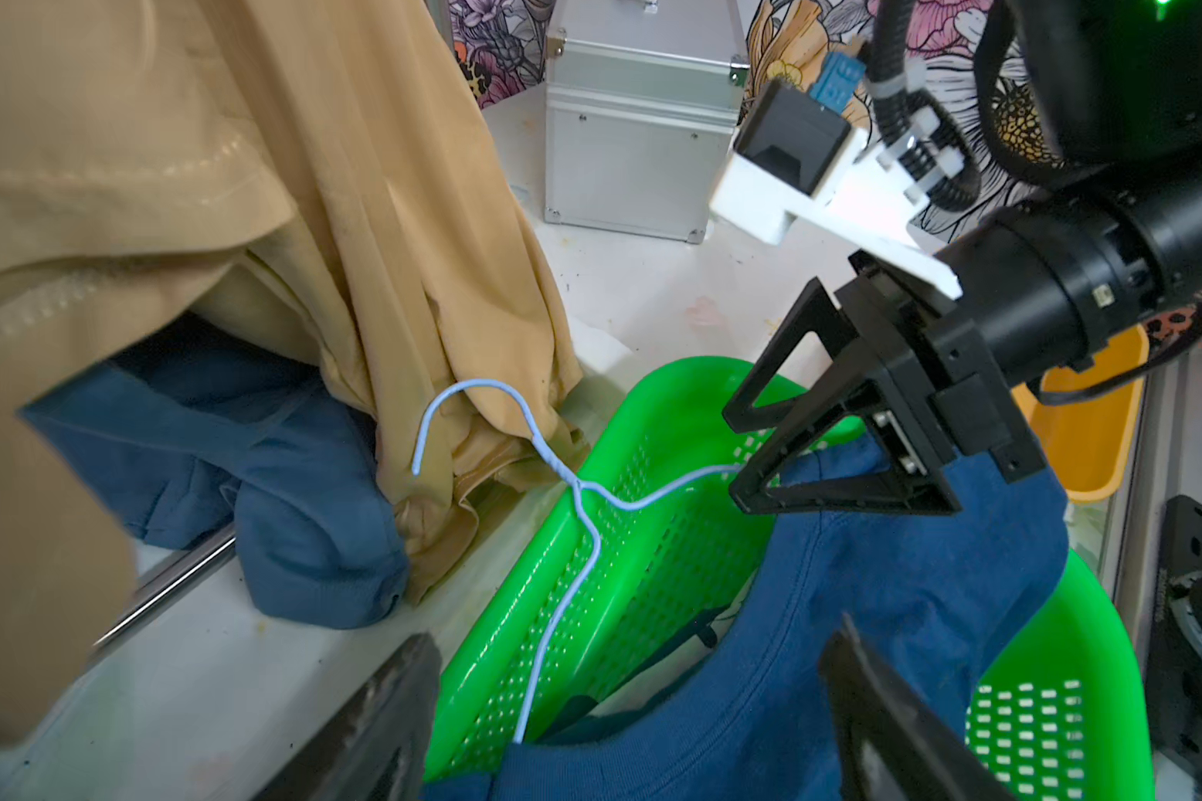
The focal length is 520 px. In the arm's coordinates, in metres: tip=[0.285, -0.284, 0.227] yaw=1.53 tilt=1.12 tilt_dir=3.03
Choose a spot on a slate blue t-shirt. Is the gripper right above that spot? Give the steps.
Slate blue t-shirt: at (724, 769)
Where the gripper would land: (589, 734)
Offset right in the picture ≈ 0.054 m
Offset up in the picture ≈ -0.011 m
Picture right, in the arm's axes = (cos(yaw), sin(yaw)) = (cos(1.53), sin(1.53)) = (0.041, 0.999)
Picture up, in the arm's axes = (-sin(yaw), cos(yaw)) = (-0.999, 0.041)
Move = offset right × picture right + offset up × picture up = 0.054 × (0.041, 0.999) + (-0.011) × (-0.999, 0.041) = (0.013, 0.053) m
Goal = tip + move = (0.285, -0.284) + (0.013, 0.053) = (0.298, -0.231) m
Length of the move = √(0.013² + 0.053²) = 0.055 m
Lined up (within 0.02 m)? 0.055 ≥ 0.02, so no
